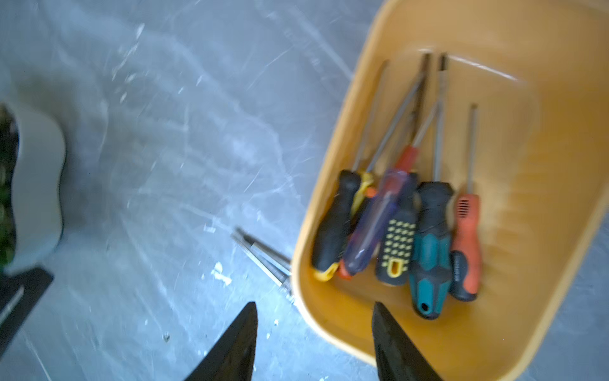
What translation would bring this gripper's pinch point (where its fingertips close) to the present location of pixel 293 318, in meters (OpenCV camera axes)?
(-0.016, 0.075, 0.130)

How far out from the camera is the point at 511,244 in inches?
6.64

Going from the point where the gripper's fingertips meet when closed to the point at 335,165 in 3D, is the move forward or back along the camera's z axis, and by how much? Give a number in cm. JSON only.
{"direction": "forward", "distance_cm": 6.2}

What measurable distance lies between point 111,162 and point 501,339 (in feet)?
1.292

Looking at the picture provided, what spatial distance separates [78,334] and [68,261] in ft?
0.281

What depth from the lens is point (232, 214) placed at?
8.96 inches

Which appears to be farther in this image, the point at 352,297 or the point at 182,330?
the point at 182,330

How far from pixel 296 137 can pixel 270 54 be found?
0.081 meters

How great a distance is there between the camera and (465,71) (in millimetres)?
187

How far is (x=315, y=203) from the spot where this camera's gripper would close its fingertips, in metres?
0.067

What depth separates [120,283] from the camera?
9.87 inches

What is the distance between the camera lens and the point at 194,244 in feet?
0.772

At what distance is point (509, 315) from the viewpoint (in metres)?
0.152

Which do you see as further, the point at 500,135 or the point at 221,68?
the point at 221,68

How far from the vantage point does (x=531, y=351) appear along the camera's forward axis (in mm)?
135

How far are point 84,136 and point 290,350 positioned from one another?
1.060 ft

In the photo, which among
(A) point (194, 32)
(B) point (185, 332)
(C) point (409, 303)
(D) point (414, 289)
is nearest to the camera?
(D) point (414, 289)

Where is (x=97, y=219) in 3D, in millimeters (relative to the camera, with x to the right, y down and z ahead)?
(-246, 31, 249)

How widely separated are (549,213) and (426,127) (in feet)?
0.337

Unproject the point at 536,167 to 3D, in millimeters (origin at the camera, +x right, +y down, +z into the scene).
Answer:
(181, -17, 169)

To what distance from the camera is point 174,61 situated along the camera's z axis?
8.91 inches

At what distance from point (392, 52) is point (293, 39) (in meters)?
0.094

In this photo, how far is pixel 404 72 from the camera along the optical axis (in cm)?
19.4

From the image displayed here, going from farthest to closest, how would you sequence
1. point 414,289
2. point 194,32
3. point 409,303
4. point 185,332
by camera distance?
1. point 185,332
2. point 194,32
3. point 409,303
4. point 414,289

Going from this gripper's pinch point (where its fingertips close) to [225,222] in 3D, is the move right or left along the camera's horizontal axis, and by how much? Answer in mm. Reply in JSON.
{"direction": "left", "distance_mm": 88}

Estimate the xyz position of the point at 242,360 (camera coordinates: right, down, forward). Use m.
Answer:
(-0.024, 0.058, 0.079)

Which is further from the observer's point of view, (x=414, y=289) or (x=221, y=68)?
(x=221, y=68)
